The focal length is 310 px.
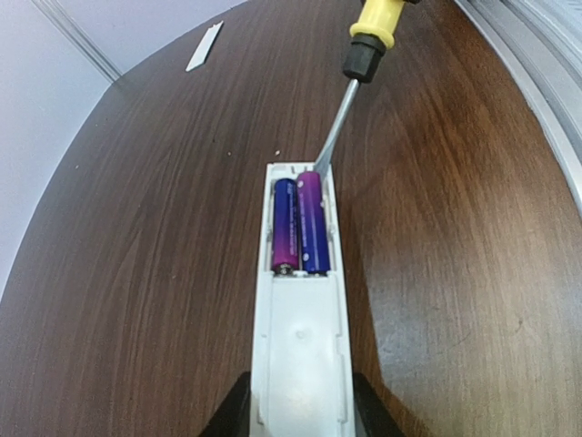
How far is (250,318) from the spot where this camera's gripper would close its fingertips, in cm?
5.2

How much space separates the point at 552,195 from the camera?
0.335ft

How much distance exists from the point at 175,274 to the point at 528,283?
0.181 metres

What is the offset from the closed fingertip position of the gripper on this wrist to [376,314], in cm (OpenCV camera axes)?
(3.0, -1.9, 2.2)

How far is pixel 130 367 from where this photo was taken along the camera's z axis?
0.155 meters

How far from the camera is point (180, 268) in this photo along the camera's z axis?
17.5cm

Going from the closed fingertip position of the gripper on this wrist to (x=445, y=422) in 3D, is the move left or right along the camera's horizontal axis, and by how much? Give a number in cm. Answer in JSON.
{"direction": "right", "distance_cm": 5.0}

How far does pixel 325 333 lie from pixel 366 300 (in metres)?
0.038

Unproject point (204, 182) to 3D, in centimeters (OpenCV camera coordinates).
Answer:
(-6.6, -3.1, 20.6)

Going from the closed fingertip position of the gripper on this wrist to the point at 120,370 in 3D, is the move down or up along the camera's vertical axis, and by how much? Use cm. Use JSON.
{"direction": "down", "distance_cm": 3.8}

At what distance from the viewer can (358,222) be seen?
0.456 ft

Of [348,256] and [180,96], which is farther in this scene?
[180,96]

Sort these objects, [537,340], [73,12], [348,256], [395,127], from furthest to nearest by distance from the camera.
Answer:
[73,12]
[395,127]
[348,256]
[537,340]

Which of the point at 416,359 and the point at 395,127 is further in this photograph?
the point at 395,127

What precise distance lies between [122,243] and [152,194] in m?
0.047

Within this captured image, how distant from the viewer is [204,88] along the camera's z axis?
295 millimetres

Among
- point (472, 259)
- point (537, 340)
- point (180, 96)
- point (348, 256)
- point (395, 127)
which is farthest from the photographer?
point (180, 96)

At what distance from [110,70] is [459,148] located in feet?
2.737

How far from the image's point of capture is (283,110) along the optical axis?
0.683ft

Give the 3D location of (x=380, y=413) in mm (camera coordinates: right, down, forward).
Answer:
(21, 47, 66)

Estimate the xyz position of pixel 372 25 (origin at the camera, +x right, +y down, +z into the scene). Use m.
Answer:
(0.029, -0.080, 0.101)

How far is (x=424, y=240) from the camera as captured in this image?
0.121 meters

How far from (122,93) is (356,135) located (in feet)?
1.752

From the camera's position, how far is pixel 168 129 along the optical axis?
28.0 centimetres

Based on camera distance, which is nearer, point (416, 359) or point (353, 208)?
point (416, 359)

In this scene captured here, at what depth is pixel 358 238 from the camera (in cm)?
13.5

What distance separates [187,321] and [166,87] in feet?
1.110
